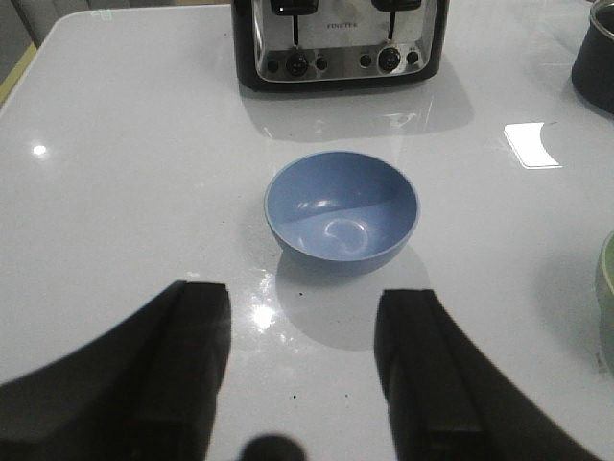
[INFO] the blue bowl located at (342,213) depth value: 46 cm
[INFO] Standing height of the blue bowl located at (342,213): 6 cm
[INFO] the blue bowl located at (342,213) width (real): 13 cm
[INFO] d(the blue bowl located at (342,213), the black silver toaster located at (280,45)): 24 cm
